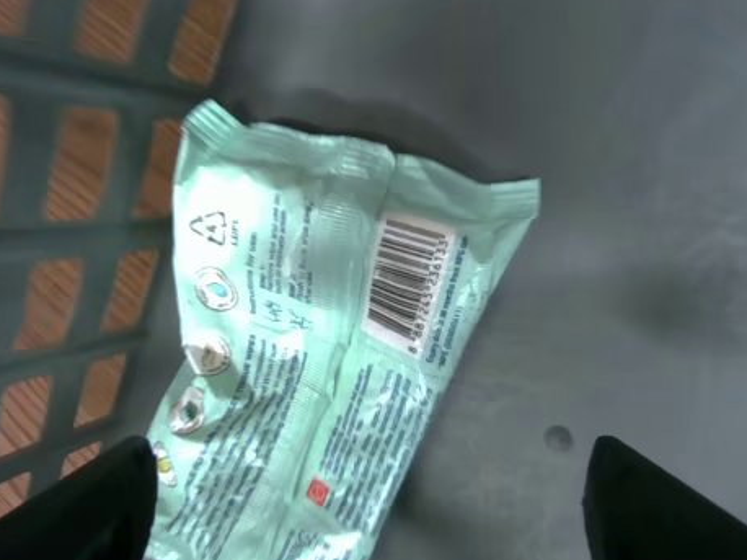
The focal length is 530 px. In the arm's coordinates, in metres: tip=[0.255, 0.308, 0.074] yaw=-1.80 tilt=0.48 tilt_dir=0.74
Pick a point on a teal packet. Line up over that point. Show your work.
Teal packet: pixel (348, 245)
Where the gripper would land: (413, 399)
Offset right in the image ≈ -0.016 m
Offset up in the image ≈ 0.035 m
Image right, in the arm's axes = (cos(yaw), sin(yaw)) = (cos(-1.80), sin(-1.80)) = (-0.227, -0.974)
Image up, in the arm's axes = (-sin(yaw), cos(yaw)) = (0.974, -0.227)
Move = offset right × image right + offset up × image up = -0.016 × (-0.227, -0.974) + 0.035 × (0.974, -0.227) = (0.038, 0.008) m
Goal = tip + move = (0.255, 0.308) + (0.038, 0.008) = (0.293, 0.316) m
Distance to move = √(0.038² + 0.008²) = 0.039 m
Lined up before moving (within 0.02 m)? 0.039 ≥ 0.02, so no
